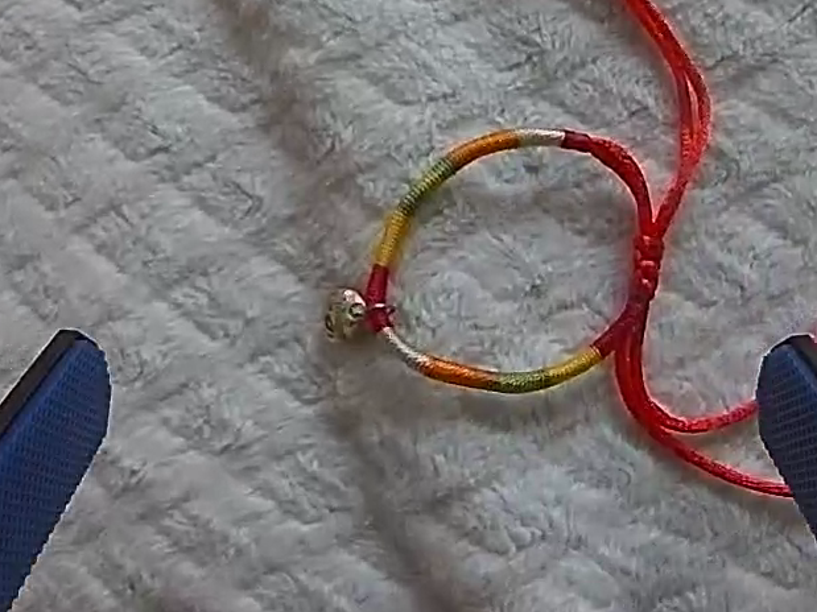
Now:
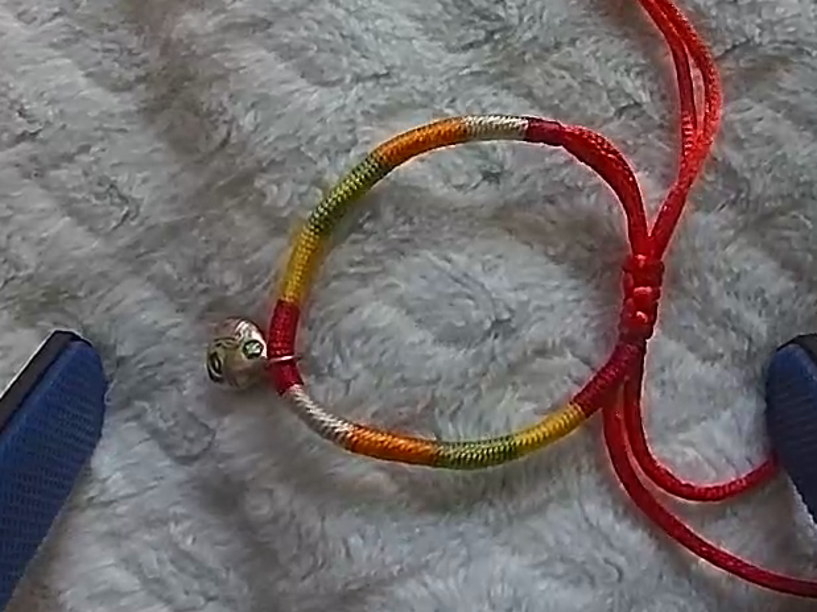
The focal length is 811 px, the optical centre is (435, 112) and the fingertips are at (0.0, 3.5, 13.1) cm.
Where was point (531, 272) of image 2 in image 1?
[558, 246]
